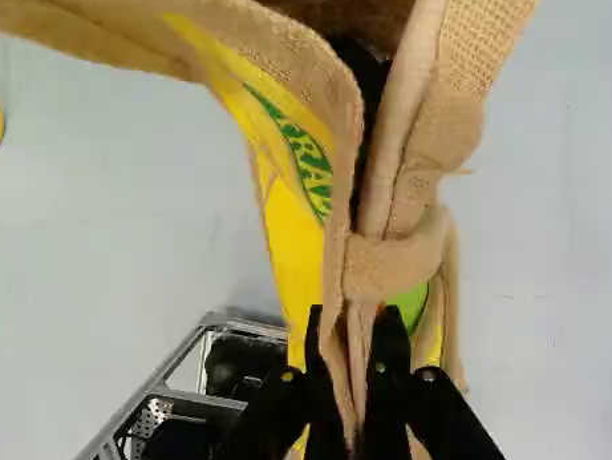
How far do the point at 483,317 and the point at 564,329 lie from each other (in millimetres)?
226

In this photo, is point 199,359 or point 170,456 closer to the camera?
point 170,456

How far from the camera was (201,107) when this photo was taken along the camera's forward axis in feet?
2.43

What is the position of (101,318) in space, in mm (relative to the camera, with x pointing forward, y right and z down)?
(882, -516, 227)

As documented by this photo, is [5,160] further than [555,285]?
Yes

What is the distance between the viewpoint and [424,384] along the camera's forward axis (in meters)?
0.11

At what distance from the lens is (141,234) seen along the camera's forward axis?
0.82m

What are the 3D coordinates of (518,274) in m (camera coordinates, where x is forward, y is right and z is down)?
(0.725, 0.532, 0.111)

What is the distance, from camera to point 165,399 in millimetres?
519

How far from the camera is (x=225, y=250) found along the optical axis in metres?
0.81

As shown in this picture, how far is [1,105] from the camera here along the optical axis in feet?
2.61

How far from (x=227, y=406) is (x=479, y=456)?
502 millimetres

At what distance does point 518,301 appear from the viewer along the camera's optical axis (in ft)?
2.42

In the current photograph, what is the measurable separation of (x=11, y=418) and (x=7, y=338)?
262 mm

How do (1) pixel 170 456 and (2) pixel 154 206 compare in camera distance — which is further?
(2) pixel 154 206

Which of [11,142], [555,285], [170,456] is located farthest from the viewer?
[11,142]

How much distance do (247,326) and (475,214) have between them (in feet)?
1.99

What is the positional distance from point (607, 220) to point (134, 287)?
1.18 m

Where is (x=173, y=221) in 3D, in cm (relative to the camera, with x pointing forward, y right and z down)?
(80.6, -30.9, -2.0)

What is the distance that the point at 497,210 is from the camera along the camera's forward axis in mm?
701

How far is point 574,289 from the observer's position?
0.71 m

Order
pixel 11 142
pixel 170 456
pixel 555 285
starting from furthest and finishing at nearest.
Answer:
pixel 11 142 → pixel 555 285 → pixel 170 456

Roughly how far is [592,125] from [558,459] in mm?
956
